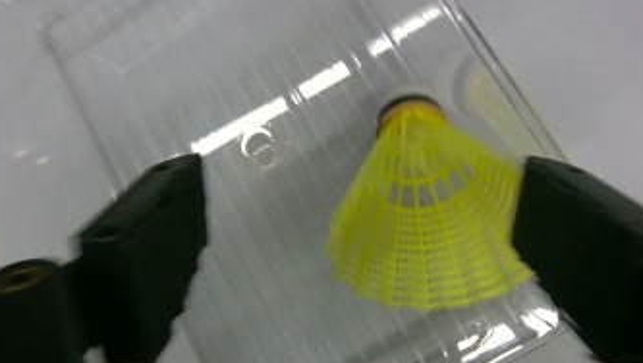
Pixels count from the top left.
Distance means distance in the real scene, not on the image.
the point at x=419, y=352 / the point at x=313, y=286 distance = 5.2 cm
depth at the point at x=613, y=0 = 16.9 cm
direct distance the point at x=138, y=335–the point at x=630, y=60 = 19.8 cm
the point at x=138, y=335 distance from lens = 6.9 cm
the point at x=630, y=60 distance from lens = 16.7 cm
